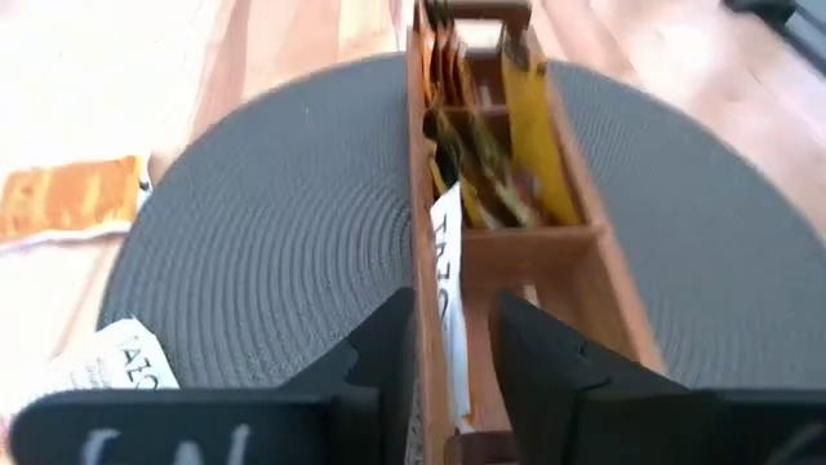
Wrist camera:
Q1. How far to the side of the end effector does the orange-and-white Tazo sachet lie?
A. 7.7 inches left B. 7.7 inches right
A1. A

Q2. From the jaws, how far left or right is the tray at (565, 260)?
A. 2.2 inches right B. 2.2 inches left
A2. A

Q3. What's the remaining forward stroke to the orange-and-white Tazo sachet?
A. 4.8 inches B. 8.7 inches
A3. A

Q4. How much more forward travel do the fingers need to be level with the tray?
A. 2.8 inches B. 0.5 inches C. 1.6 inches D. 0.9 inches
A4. A

